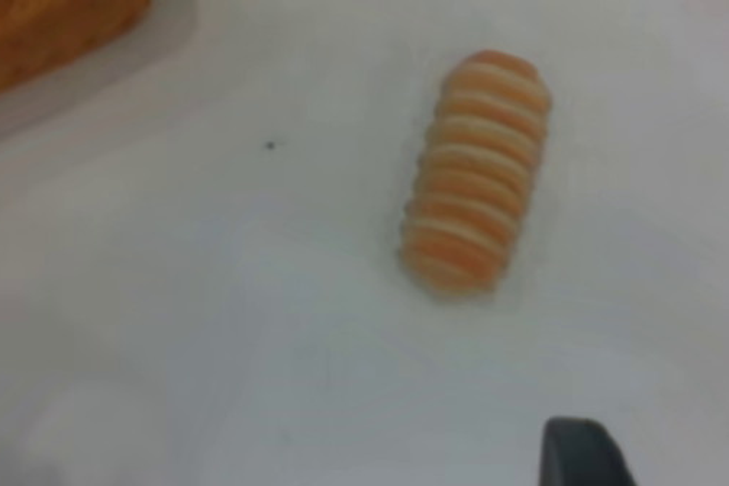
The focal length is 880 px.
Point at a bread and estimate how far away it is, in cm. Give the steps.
Position in the image: (478, 170)
Endpoints: (420, 159), (533, 190)
Size in the image = √((533 - 420)² + (190 - 159)²) = 117 px
Physical size ≈ 6.3 cm
Distance from the camera = focal length × physical size / size in the image = 880 × 6.3 / 117 = 47.4 cm
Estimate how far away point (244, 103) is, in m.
0.54
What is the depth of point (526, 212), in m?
0.48
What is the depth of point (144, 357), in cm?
47.9
